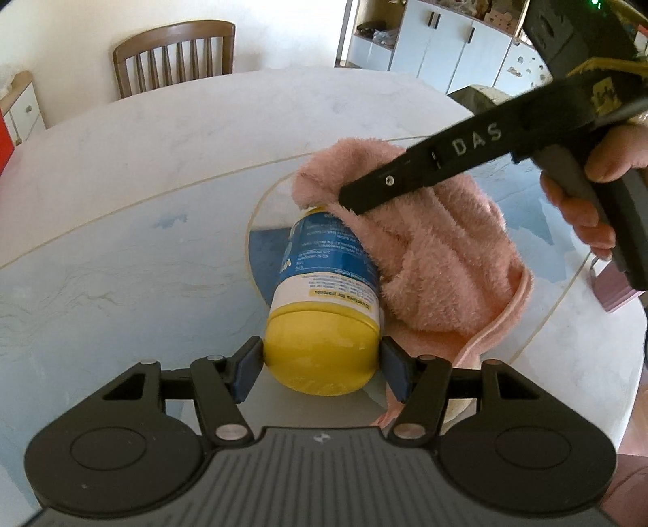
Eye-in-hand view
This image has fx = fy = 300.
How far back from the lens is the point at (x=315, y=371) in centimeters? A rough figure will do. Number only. 13
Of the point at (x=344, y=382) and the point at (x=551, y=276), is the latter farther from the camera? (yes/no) yes
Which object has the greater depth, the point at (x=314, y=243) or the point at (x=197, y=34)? point at (x=197, y=34)
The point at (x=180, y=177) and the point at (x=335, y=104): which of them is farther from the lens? point at (x=335, y=104)
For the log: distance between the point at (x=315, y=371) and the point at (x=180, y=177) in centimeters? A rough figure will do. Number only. 25
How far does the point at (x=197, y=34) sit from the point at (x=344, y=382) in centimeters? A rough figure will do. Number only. 117
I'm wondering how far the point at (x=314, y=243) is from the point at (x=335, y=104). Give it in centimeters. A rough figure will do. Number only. 36
